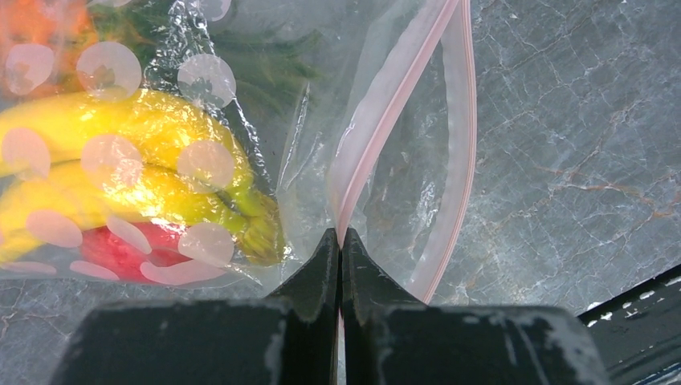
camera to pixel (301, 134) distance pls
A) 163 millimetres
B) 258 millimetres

B

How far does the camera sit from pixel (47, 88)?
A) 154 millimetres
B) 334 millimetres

A

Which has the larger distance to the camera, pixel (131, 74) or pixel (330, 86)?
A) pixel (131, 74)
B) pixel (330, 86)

B

